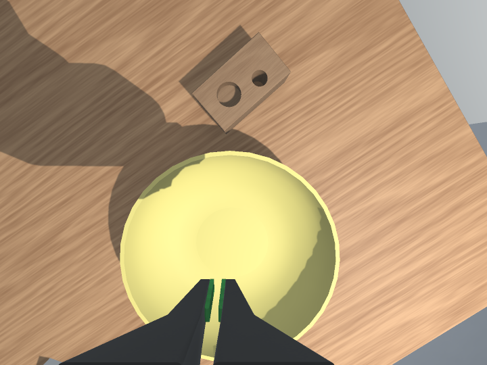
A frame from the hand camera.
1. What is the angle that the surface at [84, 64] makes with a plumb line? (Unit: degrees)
90
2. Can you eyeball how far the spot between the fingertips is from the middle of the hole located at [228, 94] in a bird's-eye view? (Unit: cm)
10.7
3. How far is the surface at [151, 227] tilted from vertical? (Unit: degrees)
40
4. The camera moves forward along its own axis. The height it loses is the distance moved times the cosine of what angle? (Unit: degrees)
6
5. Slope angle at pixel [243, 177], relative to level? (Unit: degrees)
38
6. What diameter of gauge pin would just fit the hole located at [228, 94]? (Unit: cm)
1.9
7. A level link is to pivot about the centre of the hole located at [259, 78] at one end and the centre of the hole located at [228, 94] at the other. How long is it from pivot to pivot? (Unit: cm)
2.6
